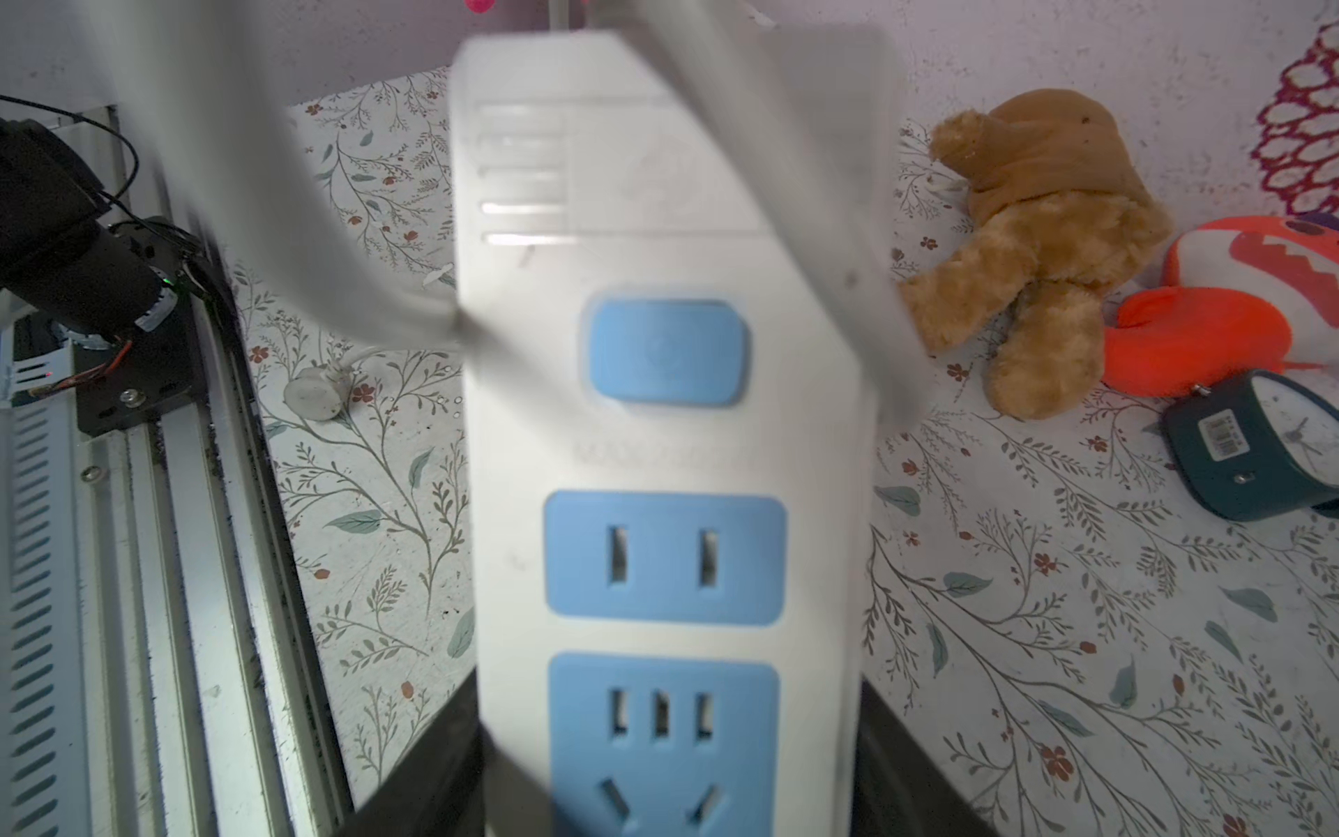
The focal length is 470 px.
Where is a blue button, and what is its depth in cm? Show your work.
Position in the image: (667, 347)
Edges: (589, 347), (746, 355)
Span in the image = √((746 - 589)² + (355 - 347)²) = 157 px
Actual span ≈ 2.1 cm
Depth = focal length · actual span / span in the image = 470 · 2.1 / 157 = 6.3 cm
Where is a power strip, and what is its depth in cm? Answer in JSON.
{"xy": [671, 399], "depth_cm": 6.3}
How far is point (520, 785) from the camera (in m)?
0.071
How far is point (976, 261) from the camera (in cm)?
35.7
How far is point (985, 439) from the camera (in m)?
0.357
